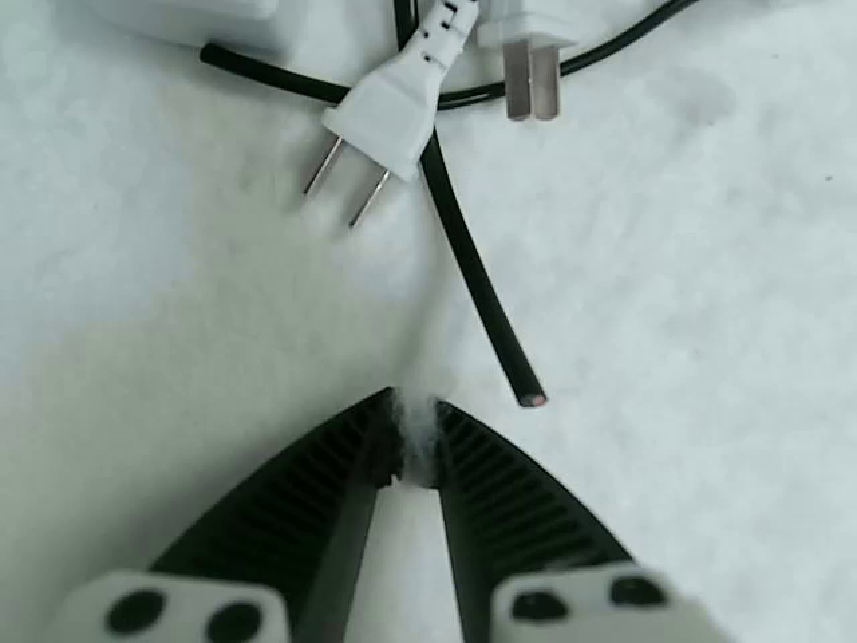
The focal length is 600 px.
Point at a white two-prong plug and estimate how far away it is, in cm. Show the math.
Position in the image: (384, 117)
Edge pixels: (352, 89), (433, 120)
Apparent size = √((433 − 352)² + (120 − 89)²) = 87 px
Real size ≈ 1.9 cm
Distance = focal length × real size / apparent size = 600 × 1.9 / 87 = 13.1 cm
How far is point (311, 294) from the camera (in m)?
0.136
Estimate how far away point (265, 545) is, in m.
0.087
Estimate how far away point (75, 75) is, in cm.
13.9
